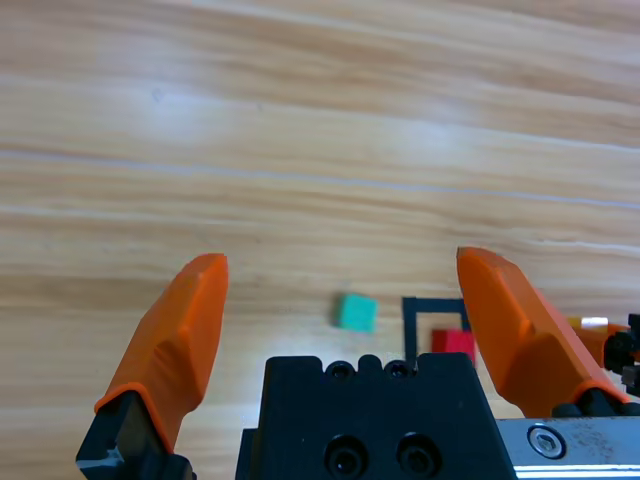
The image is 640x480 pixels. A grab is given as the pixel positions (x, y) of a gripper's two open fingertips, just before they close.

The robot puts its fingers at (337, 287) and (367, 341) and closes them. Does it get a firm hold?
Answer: Yes

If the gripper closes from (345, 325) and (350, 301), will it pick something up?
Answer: No

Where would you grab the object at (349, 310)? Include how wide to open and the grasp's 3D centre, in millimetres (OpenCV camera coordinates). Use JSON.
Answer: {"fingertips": [[351, 344], [354, 285]], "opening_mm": 72, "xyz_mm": [42, 87, 482]}

